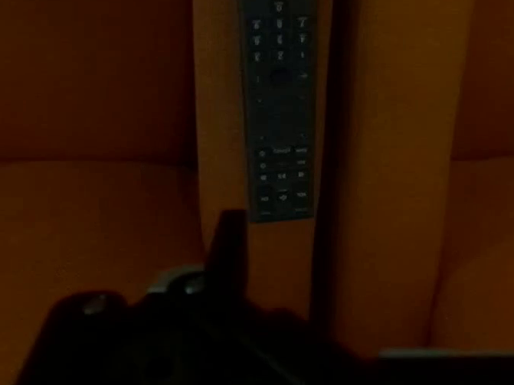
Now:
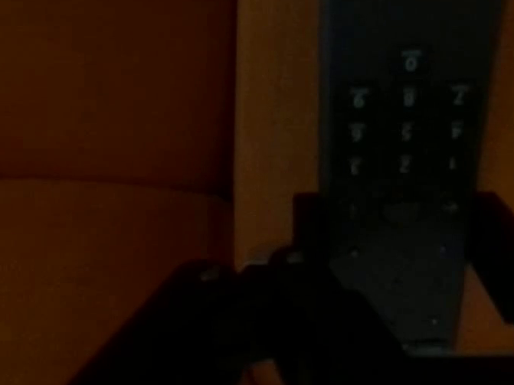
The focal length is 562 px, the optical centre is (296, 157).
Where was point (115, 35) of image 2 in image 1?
[106, 48]
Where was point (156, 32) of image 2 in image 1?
[137, 44]
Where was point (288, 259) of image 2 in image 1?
on the gripper
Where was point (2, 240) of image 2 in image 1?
[38, 203]
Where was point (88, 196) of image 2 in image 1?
[94, 169]
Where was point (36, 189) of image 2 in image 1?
[54, 166]
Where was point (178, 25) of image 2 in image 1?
[153, 38]
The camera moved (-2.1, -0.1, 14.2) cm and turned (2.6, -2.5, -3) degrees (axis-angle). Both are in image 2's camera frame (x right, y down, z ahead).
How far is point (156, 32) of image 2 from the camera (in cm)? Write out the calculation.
Same point in image 1: (137, 44)
Lens distortion: small
Without the rotation = (137, 44) rotated by (-2.6, 2.5, 3) degrees = (170, 64)
Parallax in y = 64 - 32 = 32 px
Pixels from centre = 64 - 157 = -93 px
Depth = (focal length × move down - pixels from centre × move ahead) / parallax = (562 × (-0.1) - (-93) × 14.2) / 32 = (-56.2 - (-1320.6)) / 32 = 1264.4 / 32 = 39.5 cm
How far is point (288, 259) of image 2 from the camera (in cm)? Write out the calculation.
Same point in image 1: it moves with the camera, so can't triangulate
Depth by eye ≈ 12.4 cm
